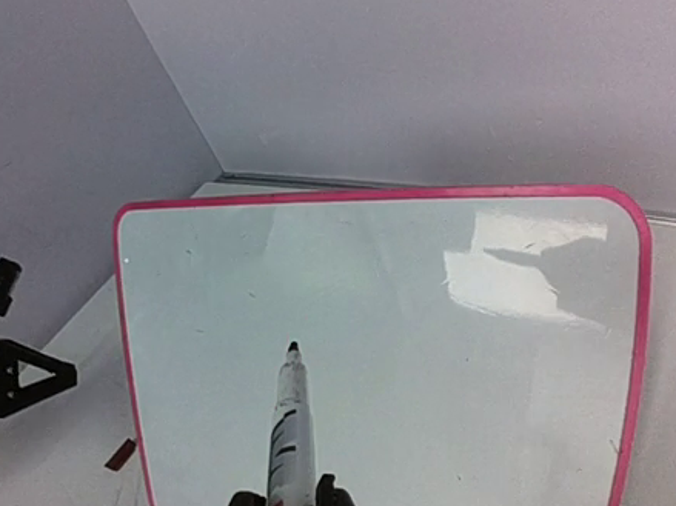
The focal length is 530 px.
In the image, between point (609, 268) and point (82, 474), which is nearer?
point (609, 268)

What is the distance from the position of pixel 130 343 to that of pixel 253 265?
142mm

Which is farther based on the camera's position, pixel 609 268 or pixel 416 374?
pixel 416 374

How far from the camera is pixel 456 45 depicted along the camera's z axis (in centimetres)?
54.4

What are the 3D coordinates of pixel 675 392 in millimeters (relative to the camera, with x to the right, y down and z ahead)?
(275, 112, 361)

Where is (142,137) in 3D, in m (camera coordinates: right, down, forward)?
(-0.338, -0.202, 0.863)

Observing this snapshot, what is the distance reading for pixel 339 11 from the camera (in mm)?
595

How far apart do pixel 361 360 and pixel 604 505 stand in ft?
0.493

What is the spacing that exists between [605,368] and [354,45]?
20.41 inches

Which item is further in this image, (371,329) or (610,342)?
(371,329)

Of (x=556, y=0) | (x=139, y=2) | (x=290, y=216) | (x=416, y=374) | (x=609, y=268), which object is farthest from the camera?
(x=139, y=2)

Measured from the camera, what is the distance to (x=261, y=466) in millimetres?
328

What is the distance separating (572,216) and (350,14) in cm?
47.0

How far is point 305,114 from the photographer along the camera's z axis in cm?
76.7

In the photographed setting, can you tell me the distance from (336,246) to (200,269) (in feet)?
0.324

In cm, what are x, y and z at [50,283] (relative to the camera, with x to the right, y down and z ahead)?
(-45.9, 5.1, 76.1)

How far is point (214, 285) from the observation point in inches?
12.61

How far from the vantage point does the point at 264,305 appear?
0.998 ft

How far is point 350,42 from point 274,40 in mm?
124

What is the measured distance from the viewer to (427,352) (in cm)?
25.9

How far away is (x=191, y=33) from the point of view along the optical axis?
0.767 meters

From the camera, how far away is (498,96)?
561 mm

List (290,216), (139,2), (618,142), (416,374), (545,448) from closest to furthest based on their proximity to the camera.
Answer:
(545,448)
(416,374)
(290,216)
(618,142)
(139,2)
